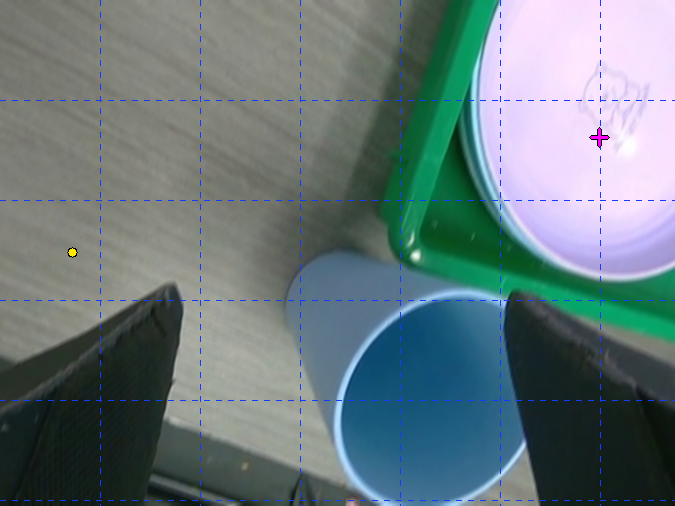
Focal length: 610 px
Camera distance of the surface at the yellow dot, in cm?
29.3 cm from the camera.
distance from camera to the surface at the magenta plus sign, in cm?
Maybe 35.2 cm.
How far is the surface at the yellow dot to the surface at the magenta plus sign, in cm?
Roughly 29.5 cm.
